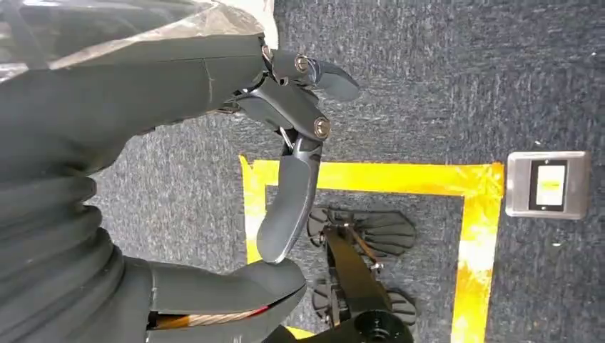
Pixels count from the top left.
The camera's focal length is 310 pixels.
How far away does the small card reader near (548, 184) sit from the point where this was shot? Around 539mm
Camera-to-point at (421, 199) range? Around 623mm
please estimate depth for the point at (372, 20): Around 606mm
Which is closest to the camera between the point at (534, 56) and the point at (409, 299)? The point at (534, 56)
